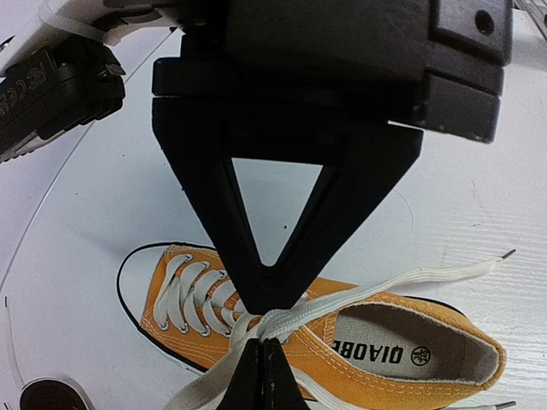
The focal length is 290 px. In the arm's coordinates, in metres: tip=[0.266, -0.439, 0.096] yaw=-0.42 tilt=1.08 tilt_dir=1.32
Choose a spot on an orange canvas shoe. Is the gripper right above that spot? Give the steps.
Orange canvas shoe: at (385, 350)
Spot straight below the gripper: (290, 353)
Offset right in the image: about 0.047 m
Offset up in the image: about -0.001 m
Image right, in the arm's axes = (cos(yaw), sin(yaw)) = (cos(-0.42), sin(-0.42)) = (0.913, -0.408)
Image up, in the arm's axes = (-sin(yaw), cos(yaw)) = (0.408, 0.913)
Move = offset right * image right + offset up * image up = 0.047 * (0.913, -0.408) + (-0.001) * (0.408, 0.913) = (0.043, -0.020) m
Target = tip + move = (0.266, -0.439) + (0.043, -0.020) = (0.309, -0.459) m
Distance to move = sqrt(0.043^2 + (-0.020)^2) = 0.047 m
Lined up (within 0.02 m)? 0.047 >= 0.02, so no
